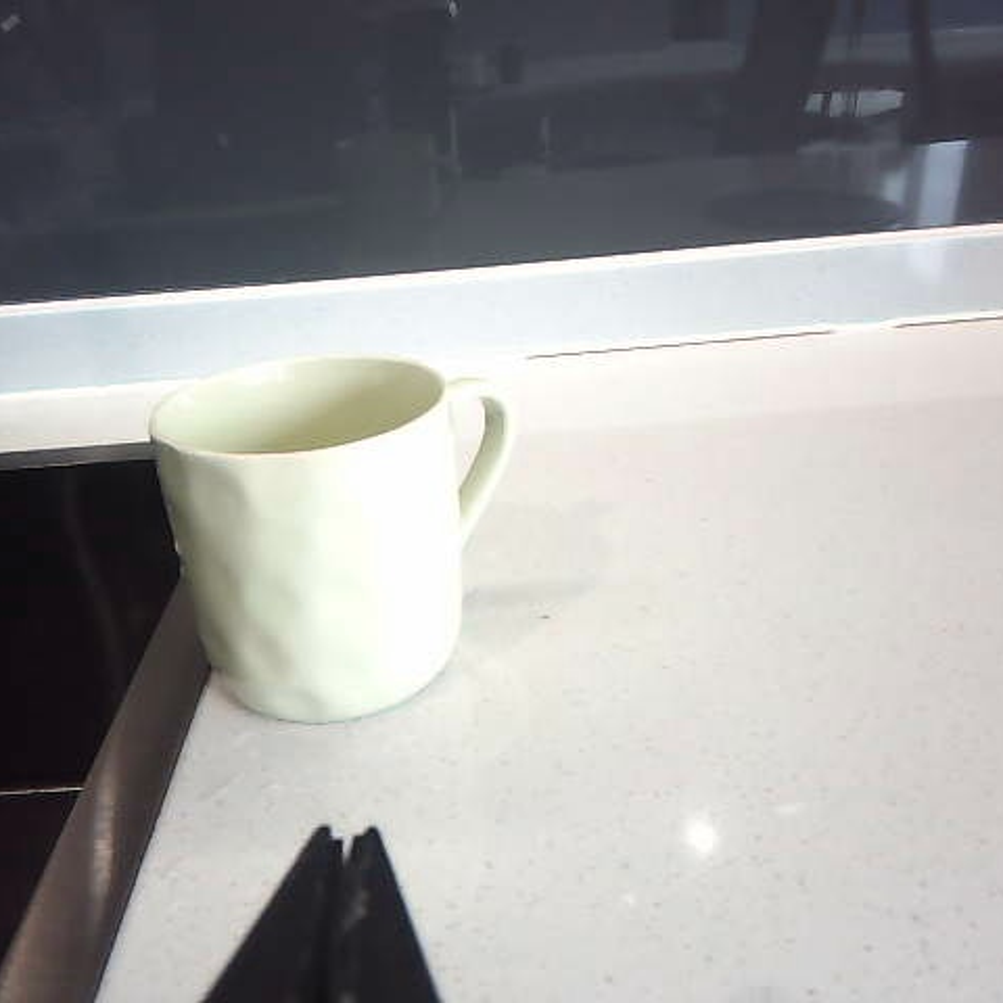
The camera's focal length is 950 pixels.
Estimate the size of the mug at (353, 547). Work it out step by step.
Real size ≈ 11.9 cm
Endpoints: (316, 357), (386, 708)
Size in pixels = √((386 − 316)² + (708 − 357)²) = 358 px
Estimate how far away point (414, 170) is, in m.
0.575
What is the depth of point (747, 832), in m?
0.240
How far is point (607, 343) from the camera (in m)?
0.599
